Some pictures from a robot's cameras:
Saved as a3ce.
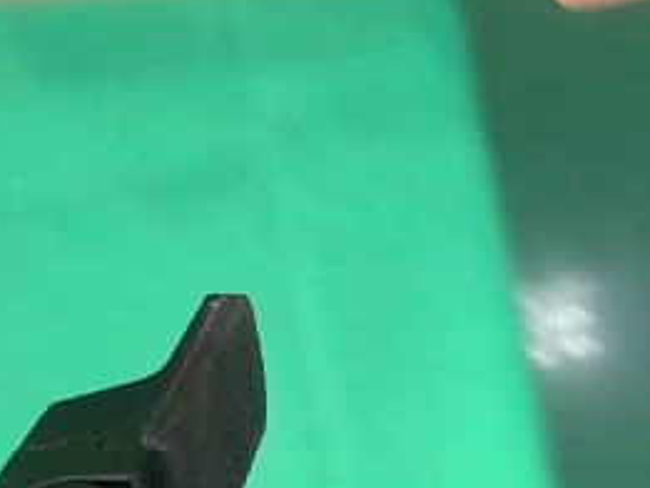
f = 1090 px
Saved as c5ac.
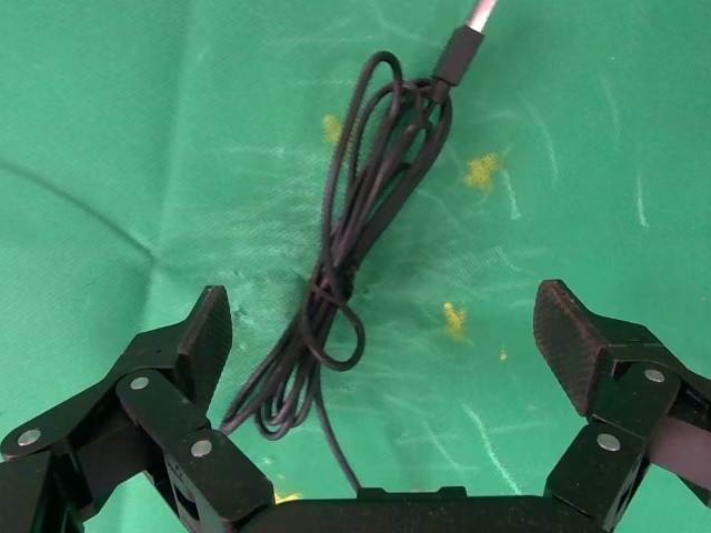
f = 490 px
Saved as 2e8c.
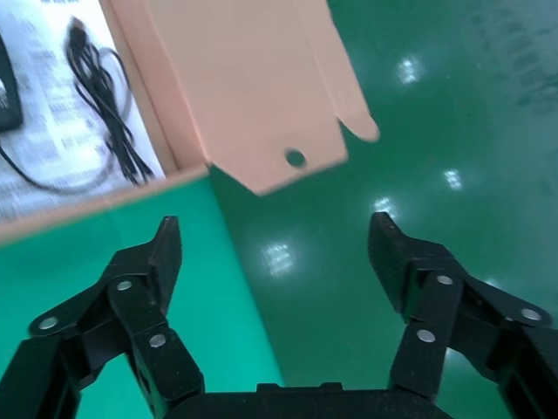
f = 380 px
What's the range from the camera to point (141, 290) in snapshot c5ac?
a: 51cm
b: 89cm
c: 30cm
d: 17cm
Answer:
d
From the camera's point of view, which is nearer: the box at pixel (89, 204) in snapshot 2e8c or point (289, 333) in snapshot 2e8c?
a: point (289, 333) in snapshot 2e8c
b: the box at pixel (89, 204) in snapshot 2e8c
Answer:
b
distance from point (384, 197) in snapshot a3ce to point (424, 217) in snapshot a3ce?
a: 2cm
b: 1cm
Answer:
a
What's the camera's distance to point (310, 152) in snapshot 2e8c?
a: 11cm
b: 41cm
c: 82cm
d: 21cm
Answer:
b
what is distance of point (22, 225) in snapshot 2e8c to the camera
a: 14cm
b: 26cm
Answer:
b
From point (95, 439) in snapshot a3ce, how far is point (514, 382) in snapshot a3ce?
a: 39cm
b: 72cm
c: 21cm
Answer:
a
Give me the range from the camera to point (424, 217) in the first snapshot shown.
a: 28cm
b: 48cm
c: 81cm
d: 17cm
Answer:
b
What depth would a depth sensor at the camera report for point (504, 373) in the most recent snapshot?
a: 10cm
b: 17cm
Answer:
a
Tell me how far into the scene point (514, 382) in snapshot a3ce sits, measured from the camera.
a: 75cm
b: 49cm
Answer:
b
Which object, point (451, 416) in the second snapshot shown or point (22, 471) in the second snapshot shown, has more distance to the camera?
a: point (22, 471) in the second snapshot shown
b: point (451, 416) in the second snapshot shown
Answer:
b
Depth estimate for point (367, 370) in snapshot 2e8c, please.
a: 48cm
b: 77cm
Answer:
a
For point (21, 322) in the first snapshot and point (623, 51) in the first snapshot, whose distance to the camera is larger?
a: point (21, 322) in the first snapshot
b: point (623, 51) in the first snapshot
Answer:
b
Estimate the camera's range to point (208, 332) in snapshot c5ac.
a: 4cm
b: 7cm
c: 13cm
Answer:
c
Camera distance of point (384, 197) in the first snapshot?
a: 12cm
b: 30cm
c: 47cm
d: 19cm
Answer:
c
